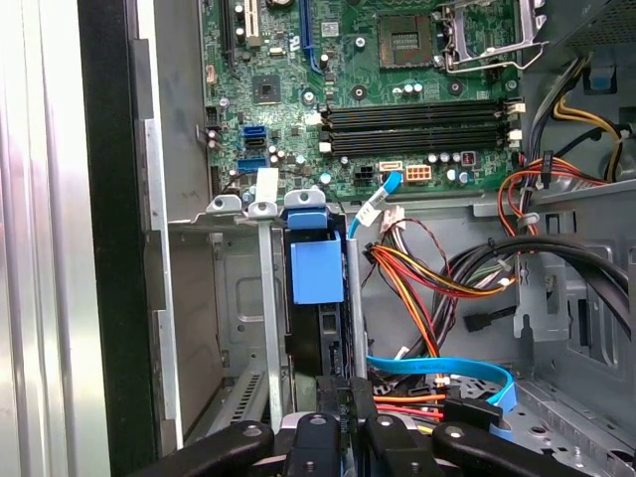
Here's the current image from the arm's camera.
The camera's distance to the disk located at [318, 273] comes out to 16.6 cm.
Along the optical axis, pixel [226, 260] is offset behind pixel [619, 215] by 10.9 cm.
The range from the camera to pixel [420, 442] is 9.9 cm.
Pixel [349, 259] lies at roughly 17.6 cm from the camera.
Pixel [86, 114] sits 14.9 cm from the camera.
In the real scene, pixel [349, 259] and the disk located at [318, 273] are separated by 1.8 cm, point to point.
